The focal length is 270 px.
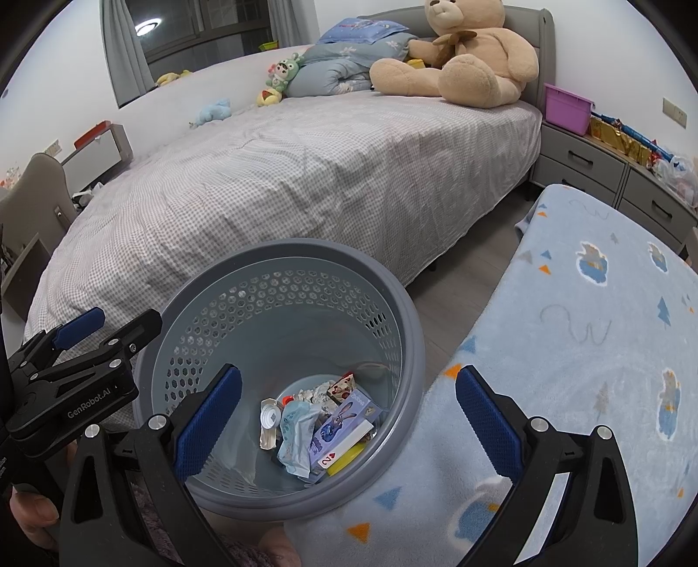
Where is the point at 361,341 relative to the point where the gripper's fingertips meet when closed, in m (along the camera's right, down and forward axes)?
(0.014, 0.023, 0.187)

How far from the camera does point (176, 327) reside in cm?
24.8

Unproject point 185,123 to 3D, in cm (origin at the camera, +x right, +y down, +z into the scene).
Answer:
(-100.7, -103.7, 117.3)

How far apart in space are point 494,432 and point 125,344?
7.01 inches

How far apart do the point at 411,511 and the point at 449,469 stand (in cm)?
3.8

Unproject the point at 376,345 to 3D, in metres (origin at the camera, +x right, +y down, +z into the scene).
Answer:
(0.030, 0.058, 0.289)

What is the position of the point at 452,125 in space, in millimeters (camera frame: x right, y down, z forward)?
(243, -394, 510)

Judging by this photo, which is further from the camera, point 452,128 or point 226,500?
point 452,128

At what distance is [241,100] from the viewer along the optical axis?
1.304m

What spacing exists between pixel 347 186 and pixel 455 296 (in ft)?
1.712

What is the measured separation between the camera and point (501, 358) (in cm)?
18.7

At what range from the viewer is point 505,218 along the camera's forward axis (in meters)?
1.031

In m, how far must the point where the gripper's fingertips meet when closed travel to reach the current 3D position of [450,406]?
0.094

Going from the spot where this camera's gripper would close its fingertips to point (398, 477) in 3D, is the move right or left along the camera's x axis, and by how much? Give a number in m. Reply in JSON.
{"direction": "right", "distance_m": 0.031}

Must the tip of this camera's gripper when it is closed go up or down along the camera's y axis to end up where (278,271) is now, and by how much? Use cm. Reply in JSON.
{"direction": "up", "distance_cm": 6.0}

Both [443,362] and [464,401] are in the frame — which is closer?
[464,401]

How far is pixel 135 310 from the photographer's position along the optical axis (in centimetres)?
28.1

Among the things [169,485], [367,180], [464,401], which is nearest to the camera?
[169,485]

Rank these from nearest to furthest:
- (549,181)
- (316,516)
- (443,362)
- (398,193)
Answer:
(316,516), (398,193), (443,362), (549,181)

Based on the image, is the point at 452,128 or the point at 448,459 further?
the point at 452,128

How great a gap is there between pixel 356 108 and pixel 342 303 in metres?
0.629

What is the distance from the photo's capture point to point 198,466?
0.064 metres

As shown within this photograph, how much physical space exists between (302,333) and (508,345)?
0.876 feet

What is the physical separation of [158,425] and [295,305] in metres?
0.277

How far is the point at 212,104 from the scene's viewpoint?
45.34 inches

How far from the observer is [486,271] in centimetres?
83.4

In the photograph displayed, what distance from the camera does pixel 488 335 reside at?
0.663 ft
